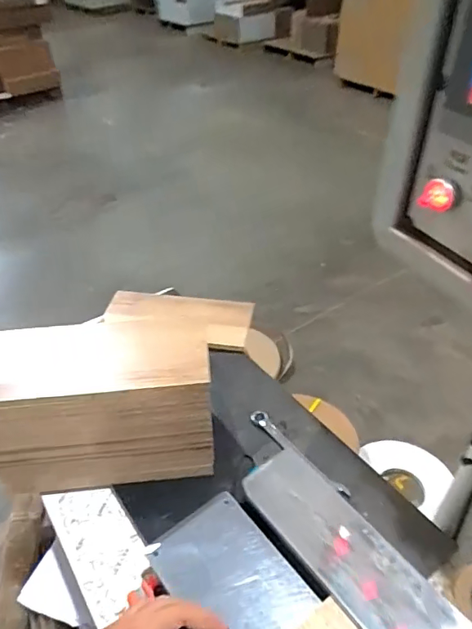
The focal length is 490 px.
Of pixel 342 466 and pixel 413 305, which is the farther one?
pixel 413 305

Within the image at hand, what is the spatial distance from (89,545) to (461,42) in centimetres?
70.7

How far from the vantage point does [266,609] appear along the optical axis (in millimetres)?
522

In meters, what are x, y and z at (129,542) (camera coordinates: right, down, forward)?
(-0.147, 0.313, 0.670)

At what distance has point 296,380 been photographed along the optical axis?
2017 mm

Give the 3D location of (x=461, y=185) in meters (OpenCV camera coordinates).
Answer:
(0.195, -0.111, 0.421)

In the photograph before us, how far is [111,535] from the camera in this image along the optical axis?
0.68 meters

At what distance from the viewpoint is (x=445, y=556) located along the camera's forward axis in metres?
0.64

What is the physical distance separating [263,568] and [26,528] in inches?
31.61

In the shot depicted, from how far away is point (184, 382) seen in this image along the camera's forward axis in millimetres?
598

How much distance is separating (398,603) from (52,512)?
479mm

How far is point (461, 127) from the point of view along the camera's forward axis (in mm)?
406

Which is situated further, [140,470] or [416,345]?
[416,345]

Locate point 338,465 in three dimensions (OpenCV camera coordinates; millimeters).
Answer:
(156, 230, 742)

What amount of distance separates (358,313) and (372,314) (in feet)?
0.22

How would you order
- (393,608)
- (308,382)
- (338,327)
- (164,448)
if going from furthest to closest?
1. (338,327)
2. (308,382)
3. (164,448)
4. (393,608)

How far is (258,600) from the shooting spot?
20.82 inches

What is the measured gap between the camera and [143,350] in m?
0.64

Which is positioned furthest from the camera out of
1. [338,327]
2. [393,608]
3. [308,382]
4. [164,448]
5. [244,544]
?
[338,327]

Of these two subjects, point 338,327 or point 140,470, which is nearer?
point 140,470

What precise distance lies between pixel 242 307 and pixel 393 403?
1.13 m

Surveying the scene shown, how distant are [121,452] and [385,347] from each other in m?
1.64

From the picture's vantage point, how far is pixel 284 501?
59.6cm
